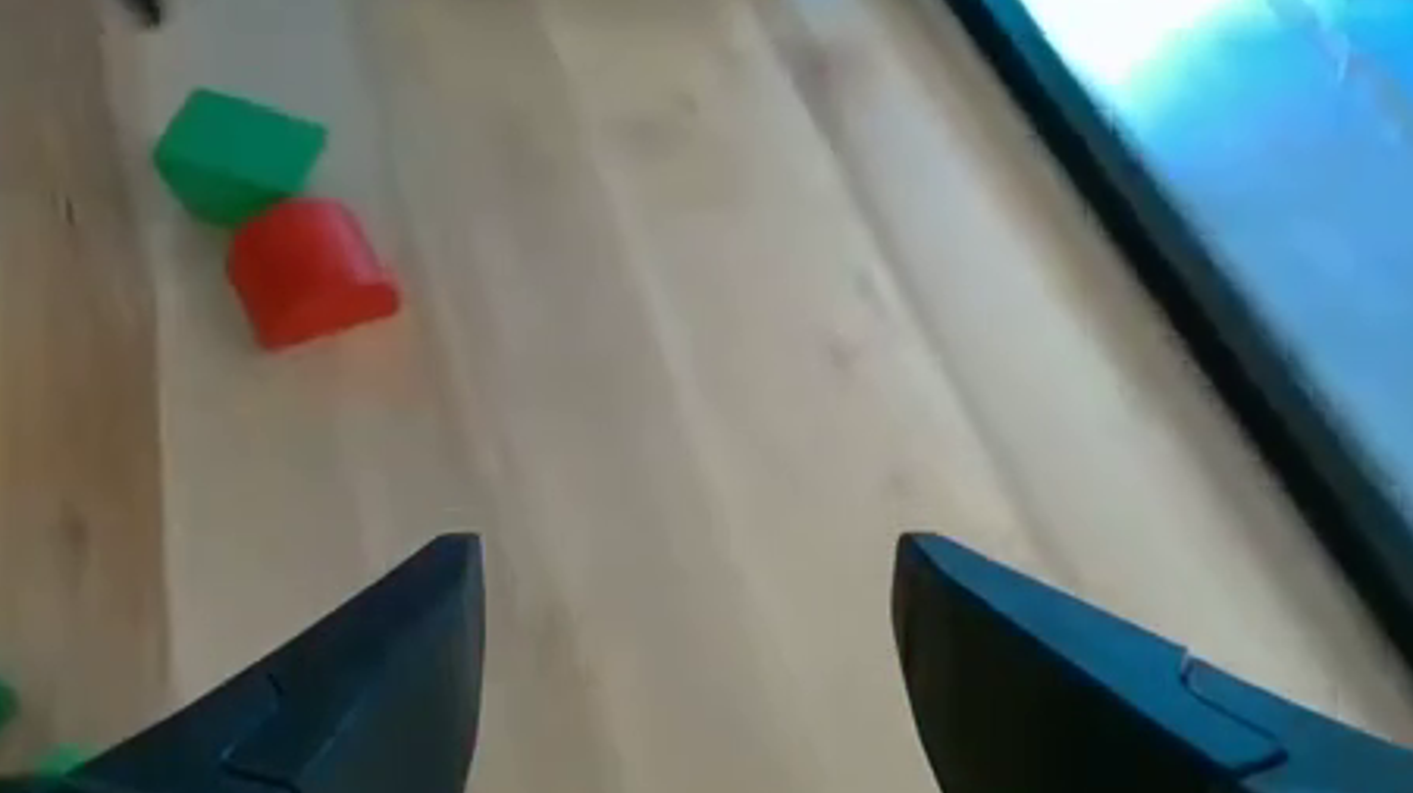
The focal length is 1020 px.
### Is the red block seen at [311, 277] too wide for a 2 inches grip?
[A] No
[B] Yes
A

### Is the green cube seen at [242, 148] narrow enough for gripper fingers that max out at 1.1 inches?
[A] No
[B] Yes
A

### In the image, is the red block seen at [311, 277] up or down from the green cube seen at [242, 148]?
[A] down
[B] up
A

